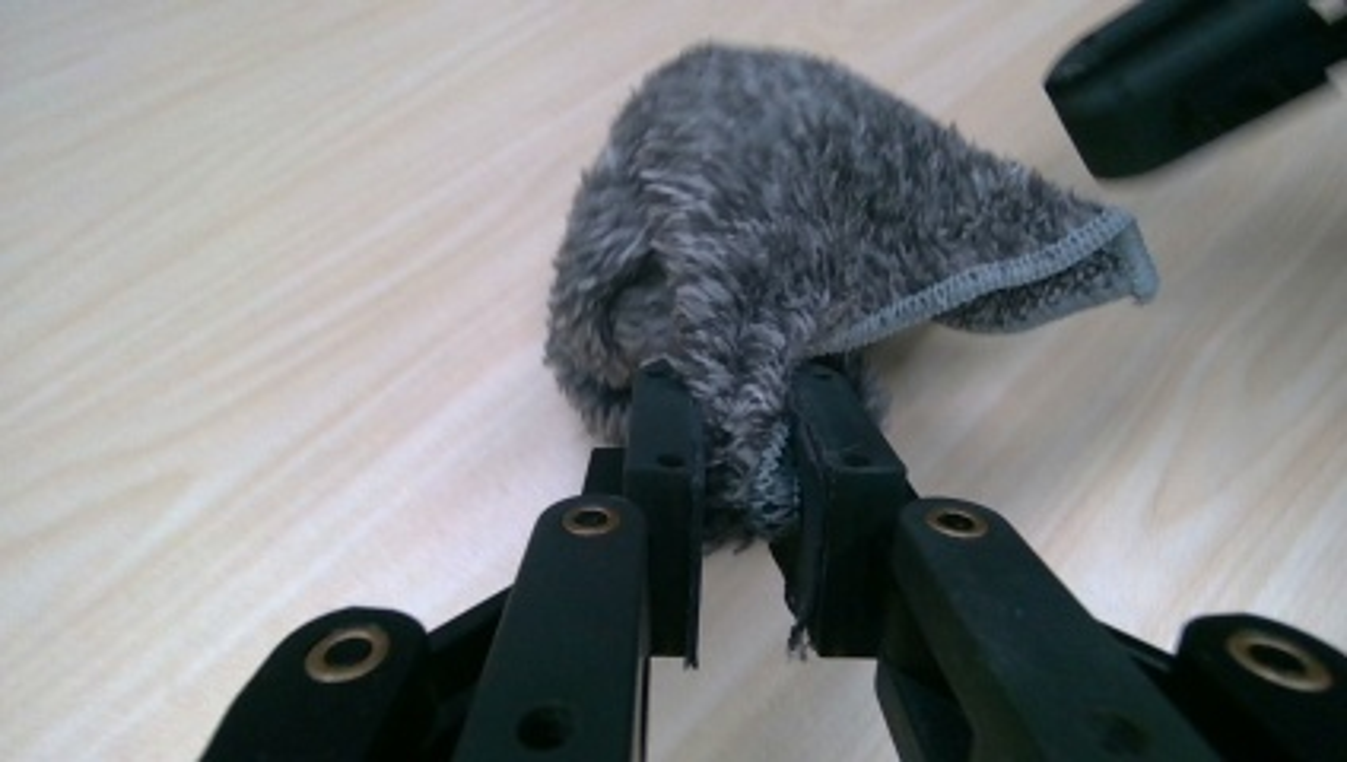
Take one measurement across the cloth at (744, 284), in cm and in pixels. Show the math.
Real span ≈ 9.9 cm
Opposite edges: (567, 398), (966, 144)
Span in pixels = √((966 − 567)² + (398 − 144)²) = 473 px
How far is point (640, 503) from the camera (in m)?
0.08
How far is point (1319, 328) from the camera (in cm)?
18.4
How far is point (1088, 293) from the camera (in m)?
0.14
